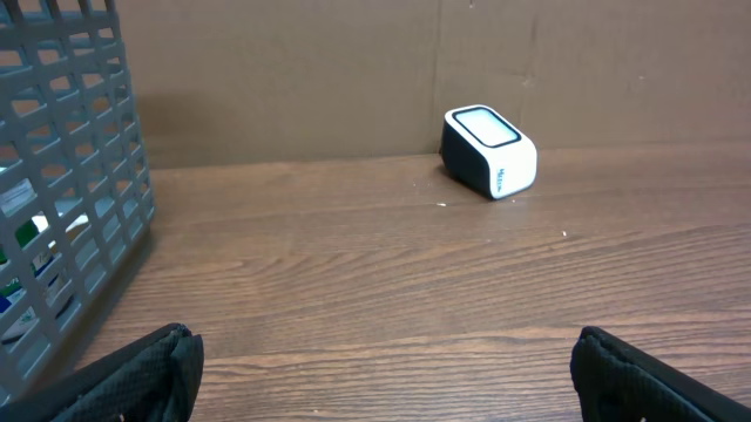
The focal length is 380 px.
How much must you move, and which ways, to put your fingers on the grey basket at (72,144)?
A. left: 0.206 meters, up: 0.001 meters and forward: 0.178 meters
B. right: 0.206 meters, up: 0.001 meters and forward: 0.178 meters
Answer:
A.
